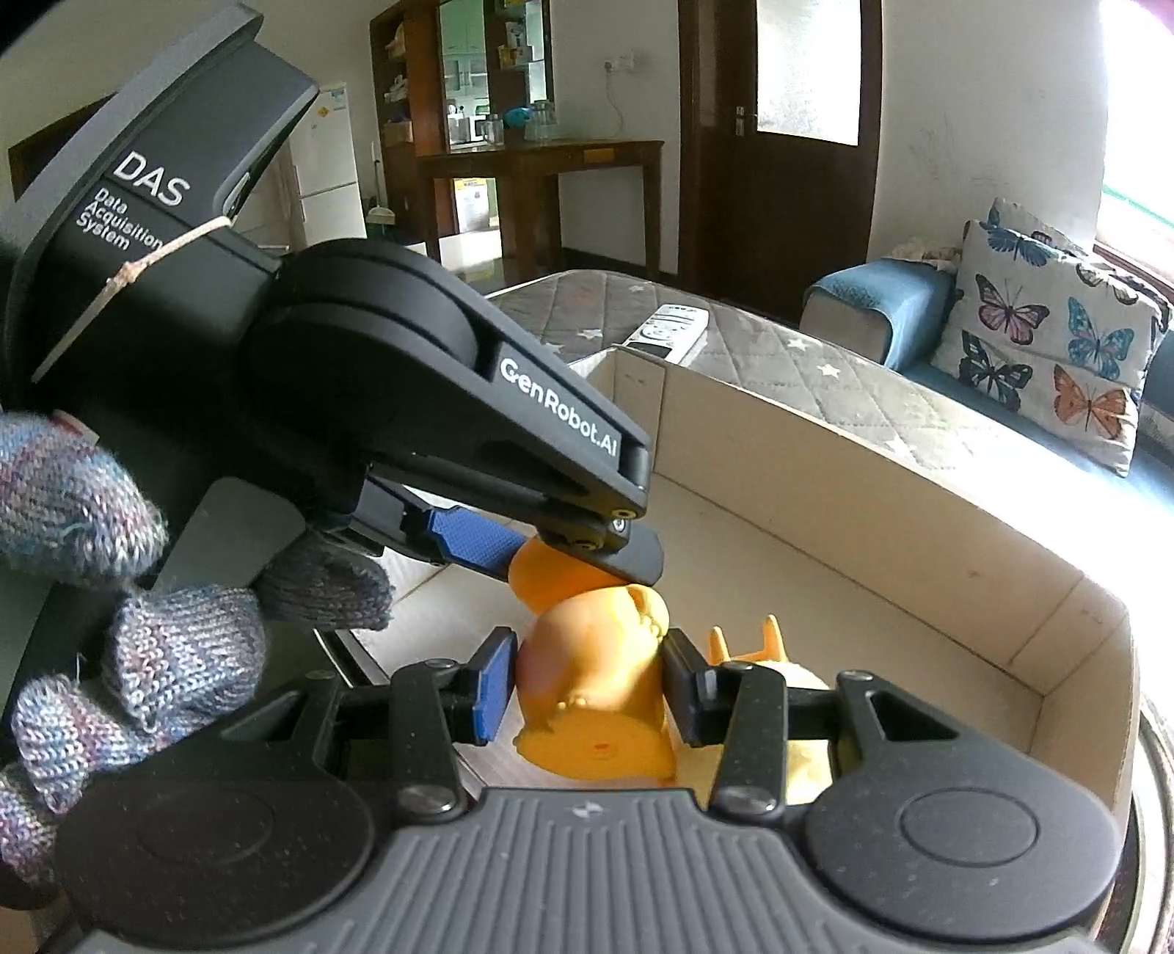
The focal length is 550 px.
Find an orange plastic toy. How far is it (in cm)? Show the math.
Location: (588, 667)
Opposite edges: (516, 686), (660, 681)
Apparent span = √((660 - 516)² + (686 - 681)²) = 144 px
Physical span ≈ 3.3 cm
Distance from the camera = focal length × physical span / apparent span = 550 × 3.3 / 144 = 12.6 cm
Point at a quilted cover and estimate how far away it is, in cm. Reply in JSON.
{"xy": [580, 312], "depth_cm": 51.3}
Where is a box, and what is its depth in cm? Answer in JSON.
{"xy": [772, 511], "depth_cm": 25.2}
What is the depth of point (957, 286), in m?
1.107
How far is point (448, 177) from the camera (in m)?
2.060
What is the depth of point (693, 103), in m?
1.754
